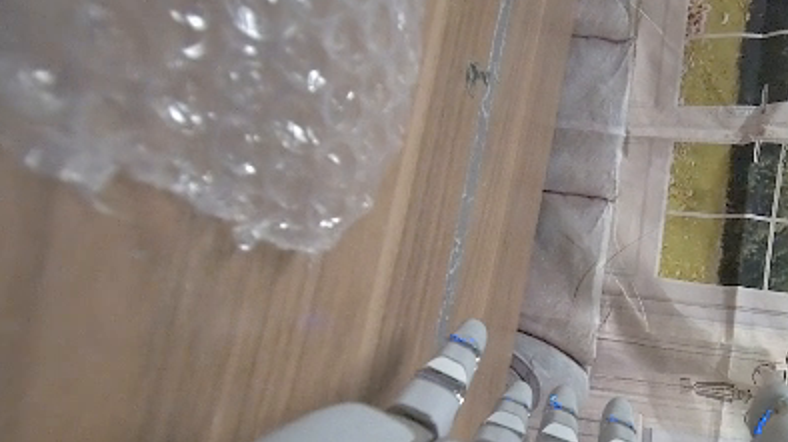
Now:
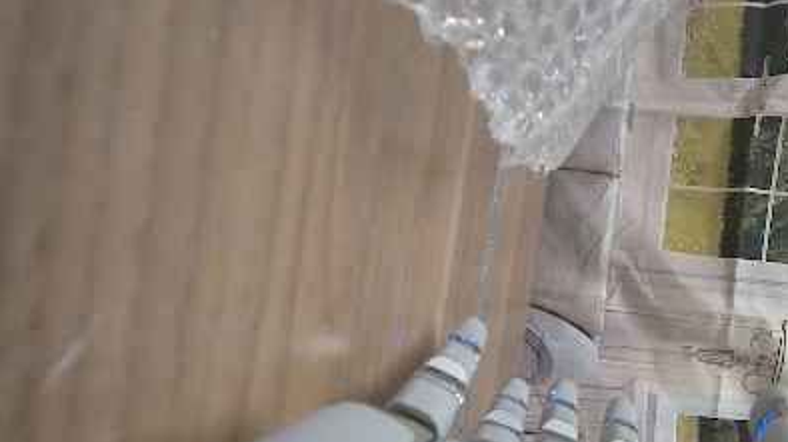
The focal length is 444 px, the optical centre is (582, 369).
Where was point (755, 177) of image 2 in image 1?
[754, 203]
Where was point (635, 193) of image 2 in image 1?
[629, 218]
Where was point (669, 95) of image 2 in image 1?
[665, 121]
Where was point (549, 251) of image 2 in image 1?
[539, 275]
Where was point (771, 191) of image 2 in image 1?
[771, 217]
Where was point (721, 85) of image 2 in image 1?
[718, 112]
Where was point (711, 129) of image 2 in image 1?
[708, 155]
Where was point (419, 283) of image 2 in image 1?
[336, 252]
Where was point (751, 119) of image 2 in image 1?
[749, 145]
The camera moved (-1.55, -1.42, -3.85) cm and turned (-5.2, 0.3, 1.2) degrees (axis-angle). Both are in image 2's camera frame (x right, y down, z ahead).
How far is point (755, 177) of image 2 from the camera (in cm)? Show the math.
In image 1: (754, 203)
Lens distortion: small, but non-square pixels can throw off triangulation
Depth by eye ≈ 54.8 cm
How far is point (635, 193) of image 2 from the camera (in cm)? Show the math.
In image 1: (629, 218)
Lens distortion: small, but non-square pixels can throw off triangulation
Depth by eye ≈ 56.9 cm
